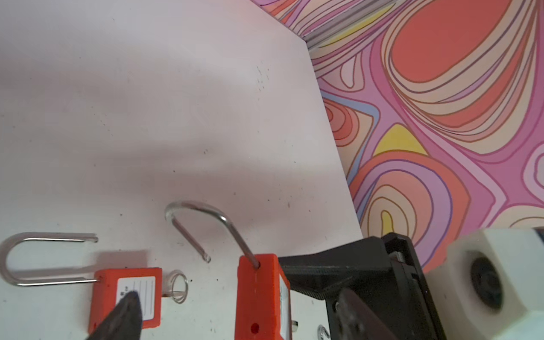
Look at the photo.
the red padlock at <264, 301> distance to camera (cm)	14.2
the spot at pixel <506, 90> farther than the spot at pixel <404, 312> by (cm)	46.4
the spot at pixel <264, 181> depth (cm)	42.8
